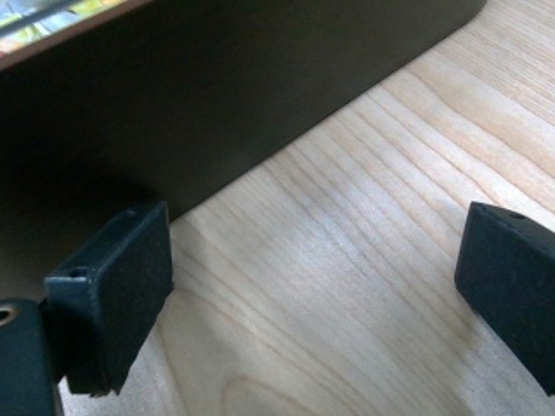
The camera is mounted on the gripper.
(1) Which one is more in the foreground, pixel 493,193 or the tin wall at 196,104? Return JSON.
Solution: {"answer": "tin wall at 196,104"}
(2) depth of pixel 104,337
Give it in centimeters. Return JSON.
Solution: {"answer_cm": 6.2}
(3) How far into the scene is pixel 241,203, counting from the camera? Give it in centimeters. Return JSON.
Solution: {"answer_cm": 11.3}
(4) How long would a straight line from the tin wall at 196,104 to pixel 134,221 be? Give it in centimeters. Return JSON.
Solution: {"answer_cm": 2.8}
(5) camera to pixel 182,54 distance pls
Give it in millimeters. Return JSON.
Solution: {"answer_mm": 71}
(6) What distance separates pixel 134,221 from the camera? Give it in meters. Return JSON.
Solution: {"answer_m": 0.077}
